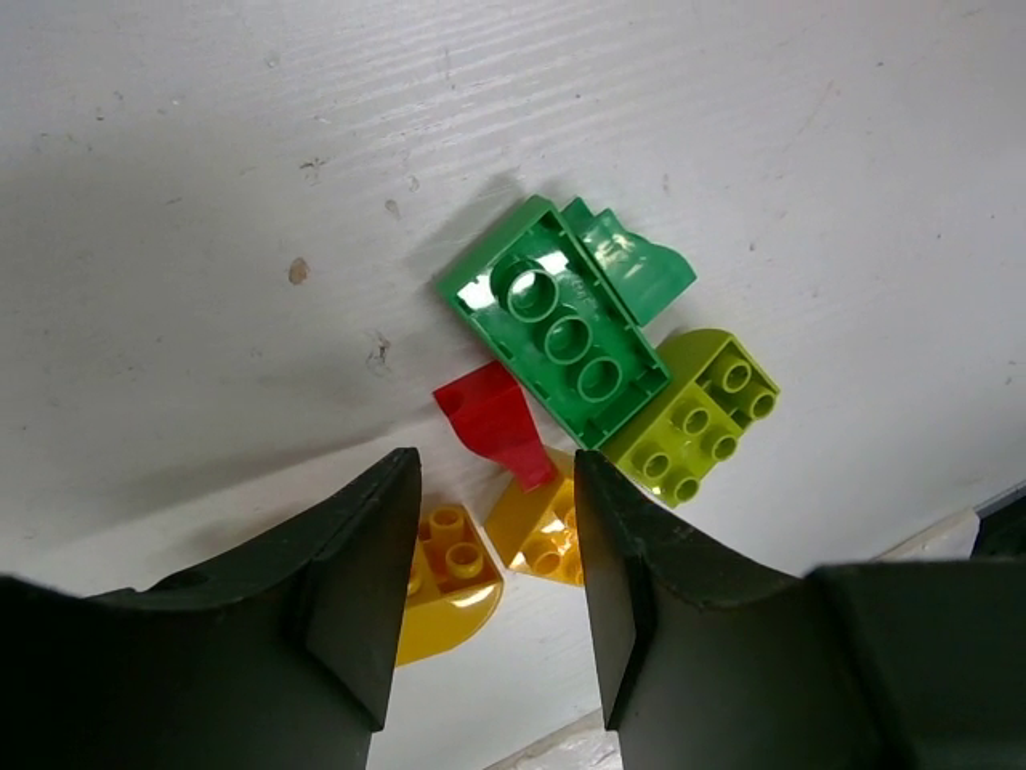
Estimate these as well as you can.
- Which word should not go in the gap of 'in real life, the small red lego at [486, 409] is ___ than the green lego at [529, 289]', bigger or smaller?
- bigger
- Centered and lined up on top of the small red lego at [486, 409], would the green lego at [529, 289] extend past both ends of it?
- yes
